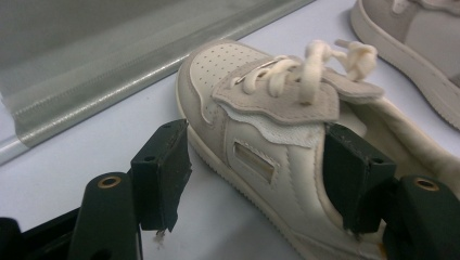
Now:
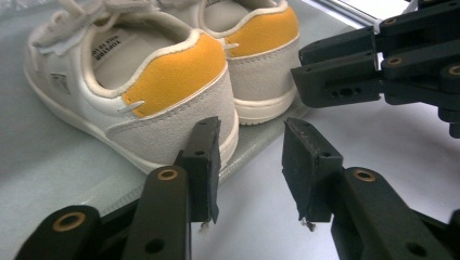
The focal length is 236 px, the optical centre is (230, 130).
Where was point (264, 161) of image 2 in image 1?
[291, 18]
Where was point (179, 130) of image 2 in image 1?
out of view
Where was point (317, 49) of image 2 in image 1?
moved
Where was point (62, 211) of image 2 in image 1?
on the gripper
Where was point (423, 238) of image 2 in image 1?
on the gripper
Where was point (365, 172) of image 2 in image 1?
on the gripper
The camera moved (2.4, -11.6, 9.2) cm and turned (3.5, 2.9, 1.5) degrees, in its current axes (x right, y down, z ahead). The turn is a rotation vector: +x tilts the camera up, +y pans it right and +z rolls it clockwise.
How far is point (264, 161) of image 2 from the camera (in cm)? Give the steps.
Same point in image 1: (291, 18)
Lens distortion: small
Corrected for the turn = (291, 18) rotated by (-3.5, -2.9, -1.5) degrees = (274, 35)
Parallax in y = 35 - 161 = -126 px
Pixels from centre = 35 - 130 = -95 px
Depth = (focal length * move down - pixels from centre * move ahead) / parallax = (236 * (-11.6) - (-95) * 9.2) / (-126) = (-2737.6 - (-874)) / (-126) = -1863.6 / (-126) = 14.8 cm
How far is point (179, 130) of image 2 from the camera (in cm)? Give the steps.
Same point in image 1: out of view, so can't triangulate
Estimated depth: about 9.0 cm
